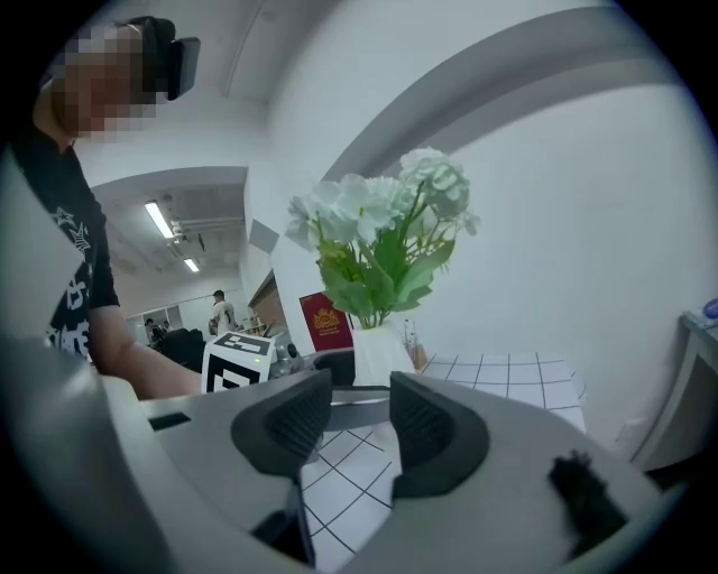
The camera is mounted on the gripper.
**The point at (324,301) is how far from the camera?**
~0.607 m

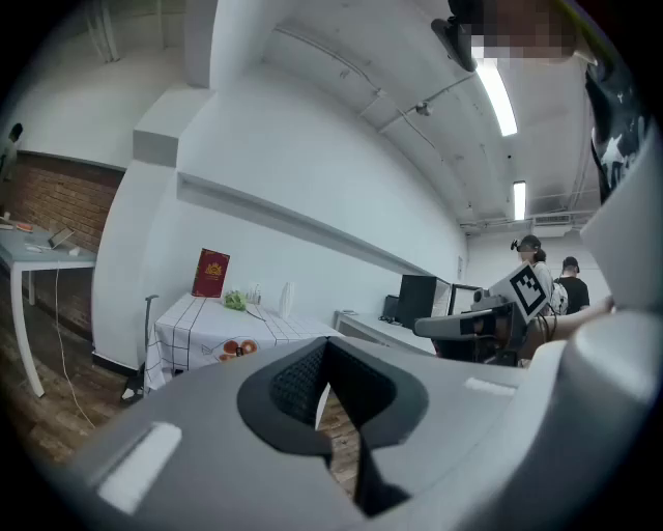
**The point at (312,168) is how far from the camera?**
~1.218 m

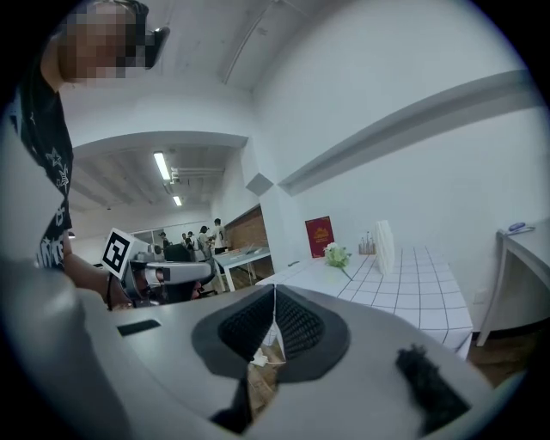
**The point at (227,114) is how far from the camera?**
~1.272 m

